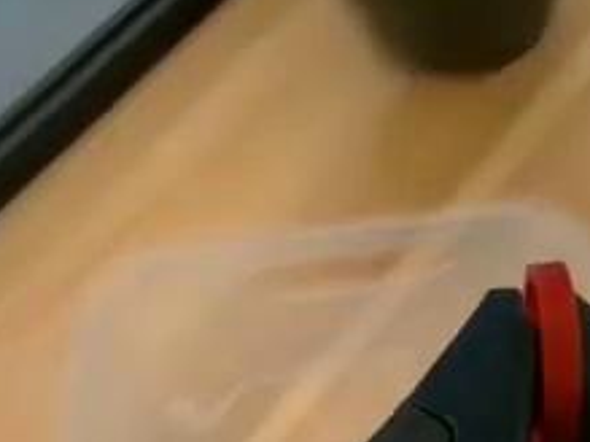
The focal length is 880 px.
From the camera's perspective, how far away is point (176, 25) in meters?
0.39

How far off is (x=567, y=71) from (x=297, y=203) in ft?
0.39

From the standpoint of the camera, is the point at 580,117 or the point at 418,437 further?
the point at 580,117

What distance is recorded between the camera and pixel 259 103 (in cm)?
36.4

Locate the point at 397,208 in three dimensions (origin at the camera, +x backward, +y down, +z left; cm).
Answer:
(-32.6, -0.5, -3.9)

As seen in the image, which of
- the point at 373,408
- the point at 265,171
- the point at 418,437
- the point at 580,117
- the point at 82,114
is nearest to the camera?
the point at 418,437

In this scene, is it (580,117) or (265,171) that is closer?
(580,117)

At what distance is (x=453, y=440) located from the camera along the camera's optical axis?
0.07m

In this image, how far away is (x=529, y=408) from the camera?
75 millimetres

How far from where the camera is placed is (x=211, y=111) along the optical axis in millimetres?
367

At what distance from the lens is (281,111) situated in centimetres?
35.9

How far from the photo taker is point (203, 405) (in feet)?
1.01

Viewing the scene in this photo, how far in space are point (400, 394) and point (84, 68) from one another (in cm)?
19.1

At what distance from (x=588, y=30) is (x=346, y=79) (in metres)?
0.10

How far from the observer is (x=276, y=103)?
362 mm

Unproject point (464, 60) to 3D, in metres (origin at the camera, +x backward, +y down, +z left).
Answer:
(-0.334, -0.063, -0.067)

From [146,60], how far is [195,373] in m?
0.14
